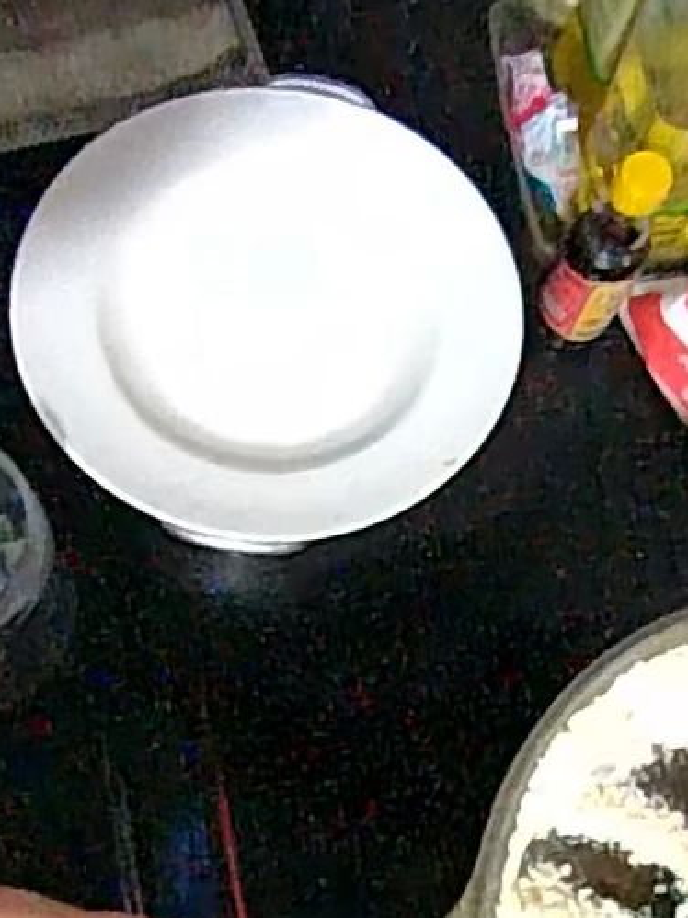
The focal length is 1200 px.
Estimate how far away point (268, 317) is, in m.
0.502
